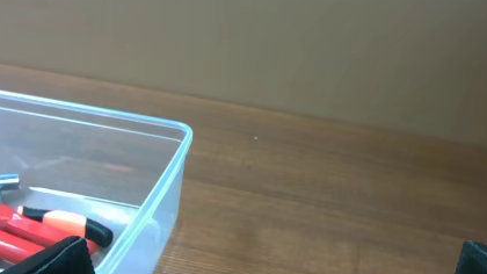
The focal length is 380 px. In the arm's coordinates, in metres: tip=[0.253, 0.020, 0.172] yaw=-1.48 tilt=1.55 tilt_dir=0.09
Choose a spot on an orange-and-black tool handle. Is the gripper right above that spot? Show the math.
Orange-and-black tool handle: at (64, 220)
Where the gripper would land: below the image
Gap right in the image ≈ -0.158 m
Gap up in the image ≈ 0.181 m
Image right, in the arm's axes = (cos(yaw), sin(yaw)) = (cos(-1.48), sin(-1.48)) = (0.091, -0.996)
Image up, in the arm's axes = (-sin(yaw), cos(yaw)) = (0.996, 0.091)
Move = gap right × image right + gap up × image up = -0.158 × (0.091, -0.996) + 0.181 × (0.996, 0.091) = (0.166, 0.174) m
Target = tip + move = (0.253, 0.020) + (0.166, 0.174) = (0.419, 0.194) m
Length of the move = √(0.166² + 0.174²) = 0.240 m
Lined up (within 0.02 m)? 0.240 ≥ 0.02, so no
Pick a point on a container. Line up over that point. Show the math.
Container: at (95, 157)
Where the gripper would land: below the image
Gap right in the image ≈ -0.155 m
Gap up in the image ≈ 0.240 m
Image right, in the arm's axes = (cos(yaw), sin(yaw)) = (cos(-1.48), sin(-1.48)) = (0.091, -0.996)
Image up, in the arm's axes = (-sin(yaw), cos(yaw)) = (0.996, 0.091)
Move = gap right × image right + gap up × image up = -0.155 × (0.091, -0.996) + 0.240 × (0.996, 0.091) = (0.225, 0.176) m
Target = tip + move = (0.253, 0.020) + (0.225, 0.176) = (0.478, 0.196) m
Length of the move = √(0.225² + 0.176²) = 0.286 m
Lined up already (within 0.02 m)? 0.286 ≥ 0.02, so no
